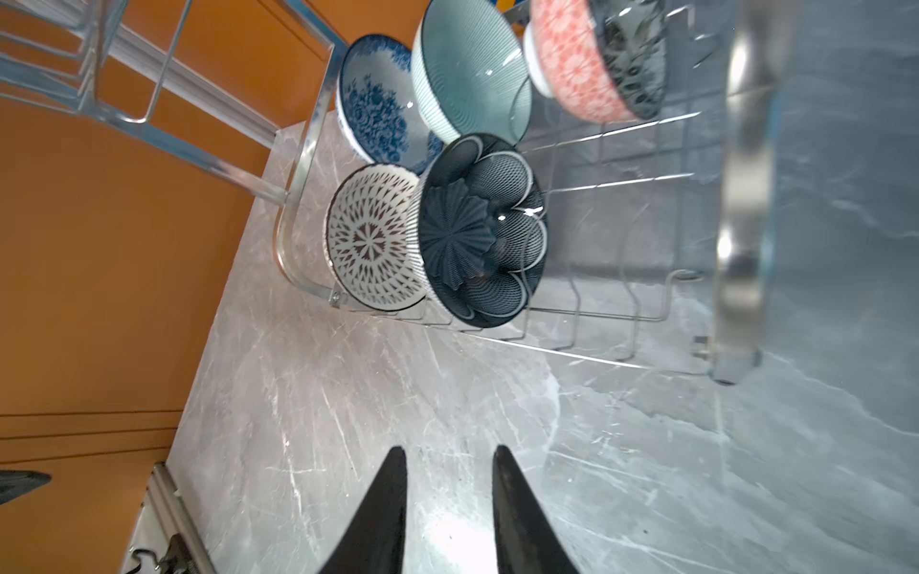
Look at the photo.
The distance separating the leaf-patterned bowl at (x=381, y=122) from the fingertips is 329 mm.
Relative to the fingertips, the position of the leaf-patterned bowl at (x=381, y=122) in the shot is higher.
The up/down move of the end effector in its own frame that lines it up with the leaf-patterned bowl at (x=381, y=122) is 75 mm up.
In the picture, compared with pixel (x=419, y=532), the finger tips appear higher.
